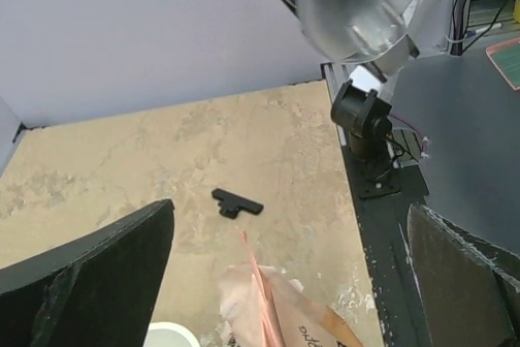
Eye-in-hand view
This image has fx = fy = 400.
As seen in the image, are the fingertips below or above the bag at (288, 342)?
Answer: above
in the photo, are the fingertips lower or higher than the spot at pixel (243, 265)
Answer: higher
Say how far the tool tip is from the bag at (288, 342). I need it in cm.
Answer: ~17.2 centimeters
